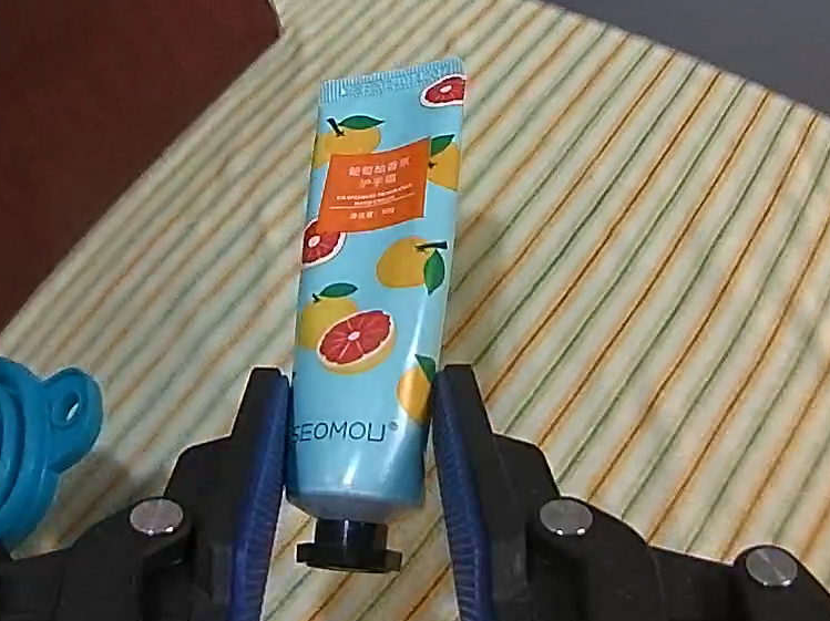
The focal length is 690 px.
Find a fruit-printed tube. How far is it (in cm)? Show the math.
Location: (373, 295)
Edges: (297, 305), (445, 318)
Span in pixels = √((445 - 297)² + (318 - 305)²) = 149 px
Real span ≈ 2.4 cm
Depth = focal length × real span / span in pixels = 690 × 2.4 / 149 = 11.1 cm
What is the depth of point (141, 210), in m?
0.239
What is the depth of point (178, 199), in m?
0.237
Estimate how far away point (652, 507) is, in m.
0.139
